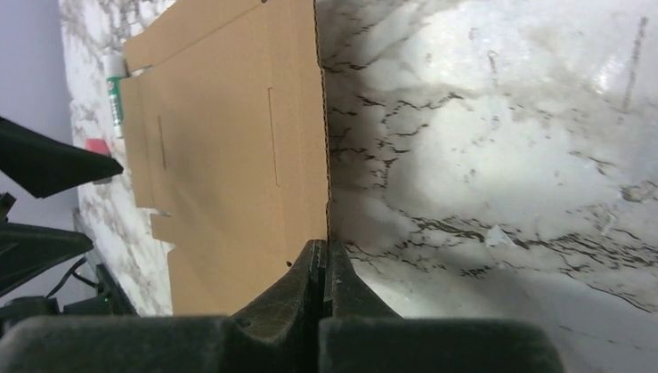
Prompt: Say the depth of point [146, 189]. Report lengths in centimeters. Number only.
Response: 38

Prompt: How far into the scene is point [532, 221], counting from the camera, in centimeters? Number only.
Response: 12

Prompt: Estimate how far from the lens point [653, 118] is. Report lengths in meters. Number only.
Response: 0.10

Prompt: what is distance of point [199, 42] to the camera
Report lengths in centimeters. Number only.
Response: 26

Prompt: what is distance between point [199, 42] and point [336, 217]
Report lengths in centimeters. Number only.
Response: 16

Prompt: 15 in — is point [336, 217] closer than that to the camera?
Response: Yes

